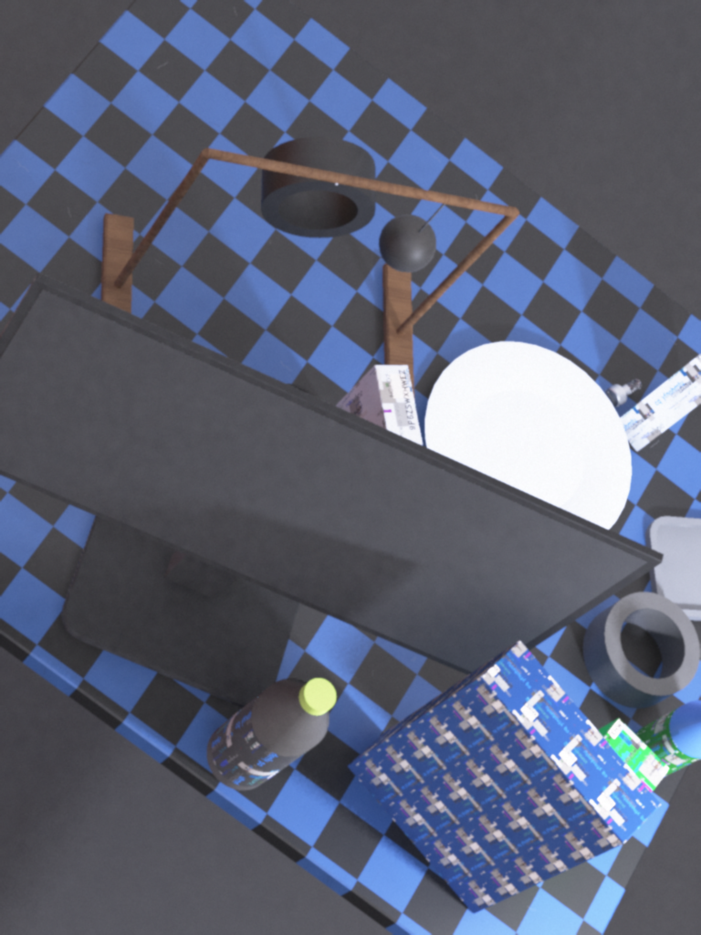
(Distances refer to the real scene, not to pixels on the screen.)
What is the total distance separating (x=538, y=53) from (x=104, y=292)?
1624mm

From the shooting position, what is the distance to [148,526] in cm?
211.7

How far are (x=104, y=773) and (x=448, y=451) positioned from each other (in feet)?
2.81

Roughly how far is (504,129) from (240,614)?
1623 millimetres

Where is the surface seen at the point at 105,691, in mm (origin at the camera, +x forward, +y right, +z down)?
(2172, -231, 211)

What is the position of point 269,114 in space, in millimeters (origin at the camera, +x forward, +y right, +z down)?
(2489, -87, -381)

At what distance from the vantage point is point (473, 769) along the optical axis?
207.7cm

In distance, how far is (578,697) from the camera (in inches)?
93.24

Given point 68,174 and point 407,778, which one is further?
point 68,174

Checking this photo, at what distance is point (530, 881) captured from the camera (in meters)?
2.12

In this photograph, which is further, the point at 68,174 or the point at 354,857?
the point at 68,174

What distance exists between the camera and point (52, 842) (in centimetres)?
296.0

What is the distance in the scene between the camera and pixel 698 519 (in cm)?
249.5

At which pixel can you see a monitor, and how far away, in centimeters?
(269, 509), 202.5 centimeters

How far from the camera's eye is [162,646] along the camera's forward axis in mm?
2200

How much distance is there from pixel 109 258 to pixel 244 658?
0.43 metres

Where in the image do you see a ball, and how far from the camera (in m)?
(407, 243), 2.230 m

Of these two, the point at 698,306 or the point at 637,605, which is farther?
the point at 698,306

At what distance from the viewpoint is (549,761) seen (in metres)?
1.98
